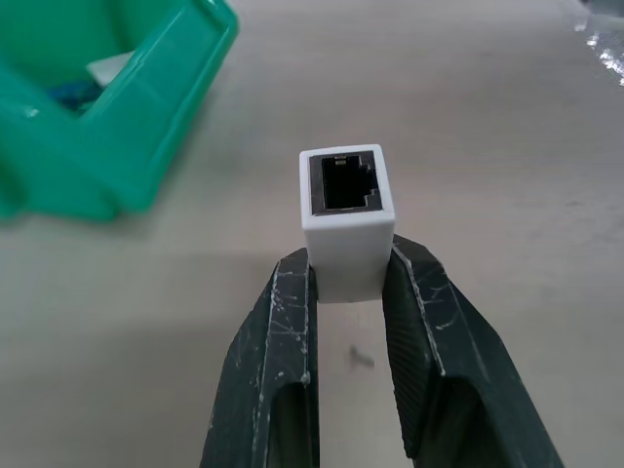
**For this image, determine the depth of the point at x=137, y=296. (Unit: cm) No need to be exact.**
13 cm.

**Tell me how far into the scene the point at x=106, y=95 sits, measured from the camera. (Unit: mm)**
123 mm.

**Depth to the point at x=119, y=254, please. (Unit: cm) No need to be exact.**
14 cm.

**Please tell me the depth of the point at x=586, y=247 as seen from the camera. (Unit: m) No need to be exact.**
0.14 m.

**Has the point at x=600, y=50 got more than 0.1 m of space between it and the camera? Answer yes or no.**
Yes.

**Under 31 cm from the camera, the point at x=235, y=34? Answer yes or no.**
Yes.

